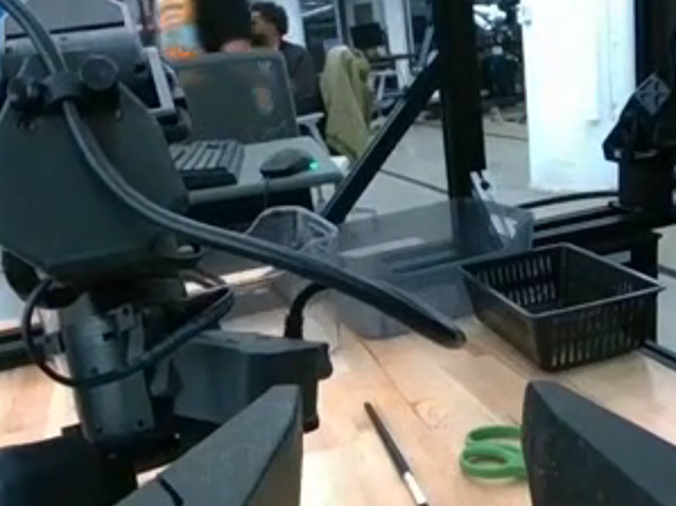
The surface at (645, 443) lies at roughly 0.081 metres from the camera.
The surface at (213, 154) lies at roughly 1.310 metres from the camera.
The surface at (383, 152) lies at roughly 0.766 metres from the camera.
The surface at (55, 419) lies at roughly 0.579 metres from the camera.
